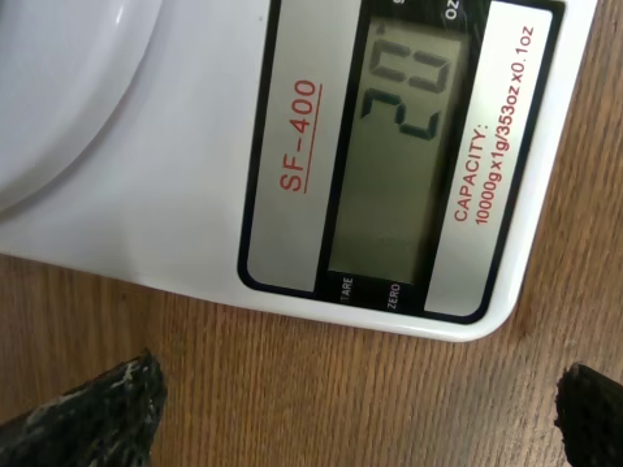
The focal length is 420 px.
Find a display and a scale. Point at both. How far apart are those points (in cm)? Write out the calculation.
Display: at (415, 53), depth ≈ 8.3 cm
Scale: at (288, 167), depth ≈ 8.7 cm
Gap in the image plane ≈ 3.4 cm
Depth gap = 8.7 - 8.3 = 0.4 cm
Total distance = √(gap in the image plane² + depth gap²) = √(3.4² + 0.4²) = 3.4 cm
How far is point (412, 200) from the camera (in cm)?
8.9
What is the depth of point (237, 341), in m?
0.12
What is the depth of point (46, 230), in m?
0.09
